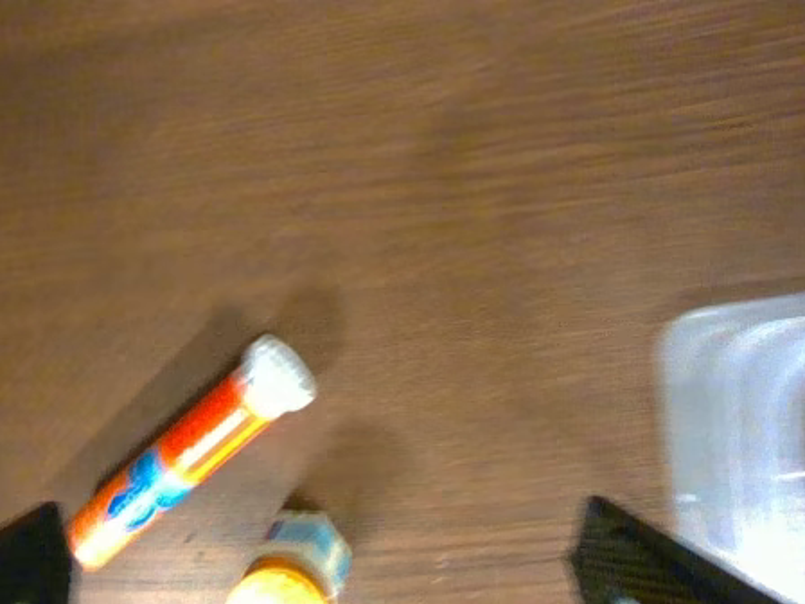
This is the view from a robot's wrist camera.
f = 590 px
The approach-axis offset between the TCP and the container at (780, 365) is 12.7 cm.
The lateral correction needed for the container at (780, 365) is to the right.
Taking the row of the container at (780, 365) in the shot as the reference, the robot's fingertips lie below it.
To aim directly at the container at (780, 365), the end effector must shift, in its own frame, down.
